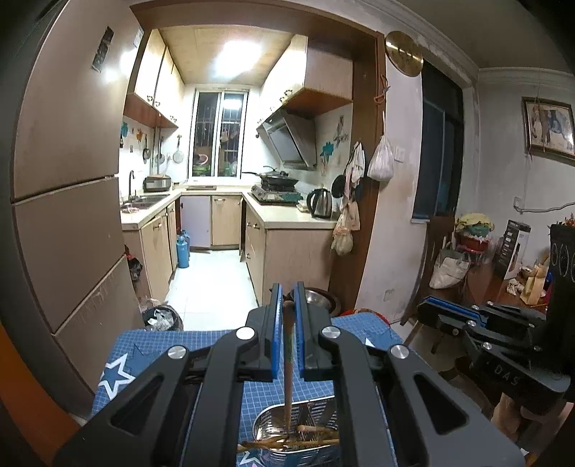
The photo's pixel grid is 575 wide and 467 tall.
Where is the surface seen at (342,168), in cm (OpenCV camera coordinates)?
(39.0, -50.4, 153.1)

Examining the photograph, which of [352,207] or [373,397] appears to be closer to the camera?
[373,397]

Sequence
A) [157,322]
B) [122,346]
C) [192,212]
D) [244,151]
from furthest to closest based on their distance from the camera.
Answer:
1. [244,151]
2. [192,212]
3. [157,322]
4. [122,346]

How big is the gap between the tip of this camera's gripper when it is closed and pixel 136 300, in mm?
1094

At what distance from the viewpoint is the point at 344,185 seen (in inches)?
49.93

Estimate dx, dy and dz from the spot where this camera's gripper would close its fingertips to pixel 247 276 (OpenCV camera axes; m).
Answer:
(-0.437, 0.386, 2.169)

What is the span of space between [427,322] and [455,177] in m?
2.131

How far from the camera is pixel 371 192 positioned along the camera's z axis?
1214 millimetres

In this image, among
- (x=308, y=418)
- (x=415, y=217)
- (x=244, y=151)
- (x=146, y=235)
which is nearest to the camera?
(x=308, y=418)

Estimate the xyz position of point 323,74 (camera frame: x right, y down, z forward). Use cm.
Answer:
(22.8, -107.2, 114.8)

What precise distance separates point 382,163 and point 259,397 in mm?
1176

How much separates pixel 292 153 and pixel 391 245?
1340mm

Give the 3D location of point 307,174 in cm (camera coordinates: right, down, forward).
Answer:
(18.8, -62.3, 213.9)

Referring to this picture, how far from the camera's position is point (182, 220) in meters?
2.556

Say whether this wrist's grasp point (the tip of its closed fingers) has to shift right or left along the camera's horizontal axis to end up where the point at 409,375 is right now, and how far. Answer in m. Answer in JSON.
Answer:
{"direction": "right", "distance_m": 0.038}

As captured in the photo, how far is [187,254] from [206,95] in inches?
89.81

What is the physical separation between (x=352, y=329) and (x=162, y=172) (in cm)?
307.0

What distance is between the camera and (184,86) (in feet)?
7.480

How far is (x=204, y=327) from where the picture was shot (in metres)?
1.464

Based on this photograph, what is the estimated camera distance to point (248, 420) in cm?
29.2

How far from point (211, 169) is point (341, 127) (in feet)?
7.152

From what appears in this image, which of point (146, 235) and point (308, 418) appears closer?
point (308, 418)

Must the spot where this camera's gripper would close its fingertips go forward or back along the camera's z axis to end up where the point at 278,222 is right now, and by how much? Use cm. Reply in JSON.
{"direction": "forward", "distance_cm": 125.8}

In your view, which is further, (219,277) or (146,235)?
(219,277)

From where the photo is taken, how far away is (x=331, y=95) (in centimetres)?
122.9

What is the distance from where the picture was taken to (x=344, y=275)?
1501 millimetres

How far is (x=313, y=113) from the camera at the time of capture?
175.7cm
